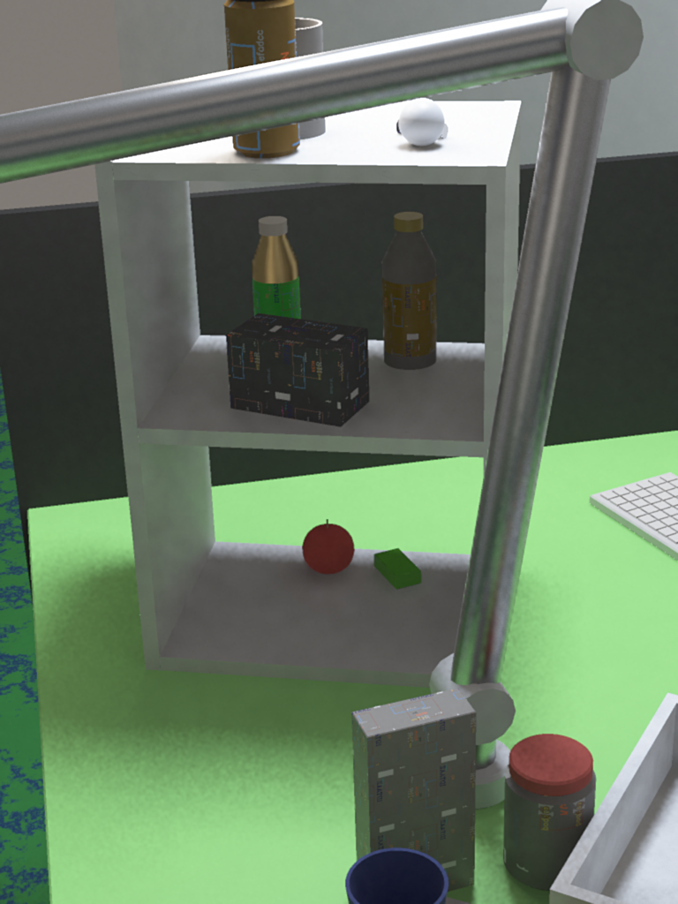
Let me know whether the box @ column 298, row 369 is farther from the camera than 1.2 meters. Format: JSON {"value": true}
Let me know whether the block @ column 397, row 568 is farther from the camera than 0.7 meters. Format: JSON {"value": true}
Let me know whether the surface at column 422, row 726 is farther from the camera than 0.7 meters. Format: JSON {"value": true}
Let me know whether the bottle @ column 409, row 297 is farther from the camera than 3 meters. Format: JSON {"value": false}
